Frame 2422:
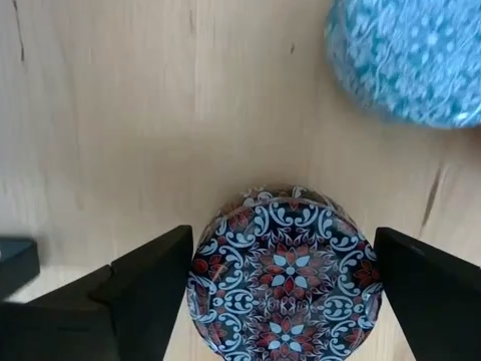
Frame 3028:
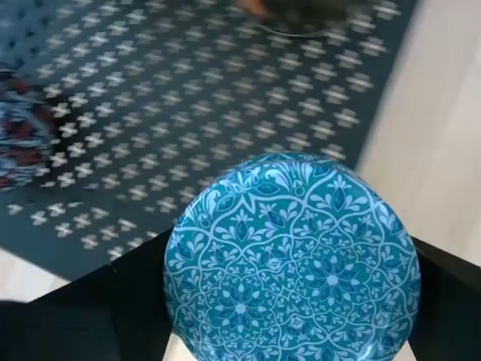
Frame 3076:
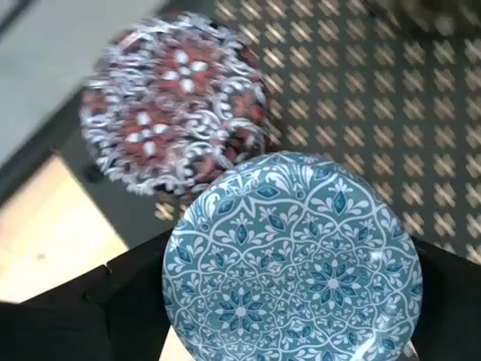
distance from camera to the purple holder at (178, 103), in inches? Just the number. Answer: 3.9
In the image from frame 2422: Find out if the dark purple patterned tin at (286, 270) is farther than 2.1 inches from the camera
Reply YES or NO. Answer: YES.
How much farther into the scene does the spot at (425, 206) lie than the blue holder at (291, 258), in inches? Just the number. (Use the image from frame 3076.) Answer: 6.6
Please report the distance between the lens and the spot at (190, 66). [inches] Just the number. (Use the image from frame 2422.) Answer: 4.8
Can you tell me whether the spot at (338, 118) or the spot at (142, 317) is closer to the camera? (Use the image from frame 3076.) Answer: spot at (142, 317)
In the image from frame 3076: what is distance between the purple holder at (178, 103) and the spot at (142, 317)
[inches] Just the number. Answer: 2.4
